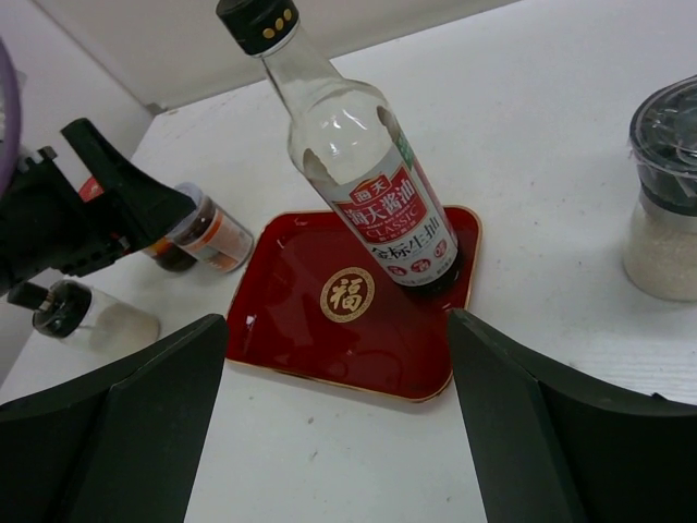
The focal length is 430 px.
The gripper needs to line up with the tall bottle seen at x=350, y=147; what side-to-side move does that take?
0.6 centimeters to the right.
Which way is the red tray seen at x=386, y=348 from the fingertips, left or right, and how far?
3.5 centimeters to the right.
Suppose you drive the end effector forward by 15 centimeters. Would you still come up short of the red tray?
No.
